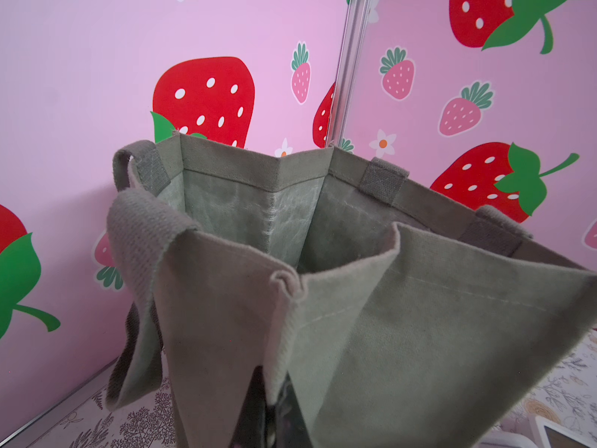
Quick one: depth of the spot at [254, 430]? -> 6.2 cm, roughly.
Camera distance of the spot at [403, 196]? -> It's roughly 22.3 cm from the lens.
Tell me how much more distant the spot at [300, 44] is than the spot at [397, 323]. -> Close to 33.5 cm.
